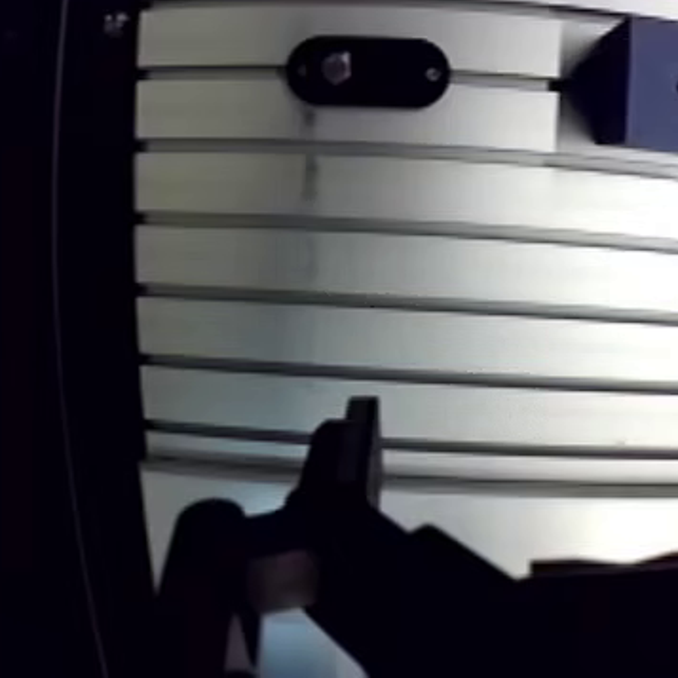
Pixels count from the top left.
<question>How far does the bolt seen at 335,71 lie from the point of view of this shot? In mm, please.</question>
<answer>433 mm</answer>
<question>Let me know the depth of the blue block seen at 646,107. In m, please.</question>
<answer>0.39 m</answer>
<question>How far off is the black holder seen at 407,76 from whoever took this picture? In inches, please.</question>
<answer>17 in</answer>
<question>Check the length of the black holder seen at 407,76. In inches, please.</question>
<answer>4 in</answer>
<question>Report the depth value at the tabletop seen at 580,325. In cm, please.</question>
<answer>49 cm</answer>
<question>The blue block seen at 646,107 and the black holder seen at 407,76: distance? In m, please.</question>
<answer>0.15 m</answer>
